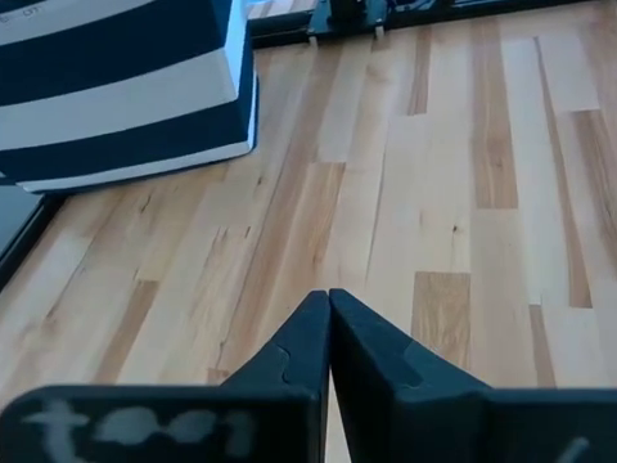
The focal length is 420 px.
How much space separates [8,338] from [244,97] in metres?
0.39

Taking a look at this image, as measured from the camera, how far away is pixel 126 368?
39.1 centimetres

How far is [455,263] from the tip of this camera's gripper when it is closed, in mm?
300

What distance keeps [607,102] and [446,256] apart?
26.7 cm

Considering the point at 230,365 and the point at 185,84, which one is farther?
the point at 185,84

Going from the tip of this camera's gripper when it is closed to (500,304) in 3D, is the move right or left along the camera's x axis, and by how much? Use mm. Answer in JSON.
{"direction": "right", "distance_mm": 152}

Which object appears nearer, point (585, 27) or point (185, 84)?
point (185, 84)

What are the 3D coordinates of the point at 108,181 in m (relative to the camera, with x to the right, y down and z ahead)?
(-0.277, -0.068, 0.564)

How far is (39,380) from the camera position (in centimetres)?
40.7

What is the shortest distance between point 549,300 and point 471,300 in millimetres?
59

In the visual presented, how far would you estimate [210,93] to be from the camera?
0.45 m

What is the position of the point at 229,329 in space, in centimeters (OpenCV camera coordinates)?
(-7.6, 9.4, 39.3)

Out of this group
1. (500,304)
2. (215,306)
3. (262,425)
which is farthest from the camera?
(215,306)

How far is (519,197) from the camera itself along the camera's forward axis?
0.41 m

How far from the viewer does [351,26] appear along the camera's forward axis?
0.67 metres

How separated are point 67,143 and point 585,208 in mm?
566

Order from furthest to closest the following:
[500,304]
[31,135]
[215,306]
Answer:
[31,135] > [215,306] > [500,304]

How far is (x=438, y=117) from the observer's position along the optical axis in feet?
1.68

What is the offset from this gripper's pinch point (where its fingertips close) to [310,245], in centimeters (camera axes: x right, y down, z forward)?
(-0.5, -0.6, 32.4)

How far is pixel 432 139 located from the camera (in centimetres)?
48.9

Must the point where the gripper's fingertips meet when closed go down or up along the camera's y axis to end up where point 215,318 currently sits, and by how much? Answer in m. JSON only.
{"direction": "down", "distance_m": 0.065}

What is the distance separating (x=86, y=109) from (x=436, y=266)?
410 millimetres

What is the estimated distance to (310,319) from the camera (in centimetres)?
8.5

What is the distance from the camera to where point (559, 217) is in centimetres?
38.6

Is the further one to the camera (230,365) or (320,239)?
(320,239)

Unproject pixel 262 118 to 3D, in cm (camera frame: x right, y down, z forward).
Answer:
(-6.6, -16.1, 59.8)

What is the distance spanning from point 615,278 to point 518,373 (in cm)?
11.6
